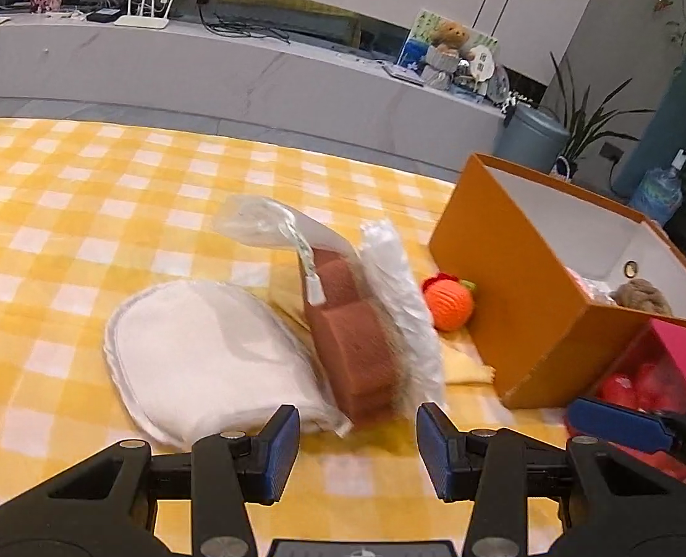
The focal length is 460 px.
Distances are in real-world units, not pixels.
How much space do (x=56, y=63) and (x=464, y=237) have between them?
1686 millimetres

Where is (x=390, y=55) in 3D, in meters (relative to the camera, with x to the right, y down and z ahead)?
(0.197, -0.965, 1.820)

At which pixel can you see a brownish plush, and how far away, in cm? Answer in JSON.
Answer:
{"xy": [640, 294], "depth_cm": 39.4}

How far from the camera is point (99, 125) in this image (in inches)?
19.40

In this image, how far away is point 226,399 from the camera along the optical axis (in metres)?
0.24

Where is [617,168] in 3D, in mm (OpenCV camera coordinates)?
(1555, -656, 2257)

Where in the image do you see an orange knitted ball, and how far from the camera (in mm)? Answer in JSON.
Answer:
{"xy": [448, 301], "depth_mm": 369}

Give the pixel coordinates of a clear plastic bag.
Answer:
(261,219)

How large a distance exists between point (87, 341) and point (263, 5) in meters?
1.76

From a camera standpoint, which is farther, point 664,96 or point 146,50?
point 664,96

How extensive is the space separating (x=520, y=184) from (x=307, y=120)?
137.7cm

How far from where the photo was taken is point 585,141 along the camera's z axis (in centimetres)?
190.5

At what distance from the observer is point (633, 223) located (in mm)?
513

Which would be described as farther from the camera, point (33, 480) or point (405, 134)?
point (405, 134)

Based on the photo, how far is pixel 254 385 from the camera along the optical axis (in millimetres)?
263

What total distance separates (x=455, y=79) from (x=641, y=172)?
4.553 feet

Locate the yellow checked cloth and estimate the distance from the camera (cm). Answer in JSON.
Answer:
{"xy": [20, 238], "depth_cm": 31.3}

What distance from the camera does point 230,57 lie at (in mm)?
1482

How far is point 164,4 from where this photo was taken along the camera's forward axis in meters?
1.46

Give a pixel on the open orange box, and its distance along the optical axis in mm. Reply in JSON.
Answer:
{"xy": [520, 299], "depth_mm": 335}

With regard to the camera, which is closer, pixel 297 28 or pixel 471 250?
pixel 471 250

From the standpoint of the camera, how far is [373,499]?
0.25m
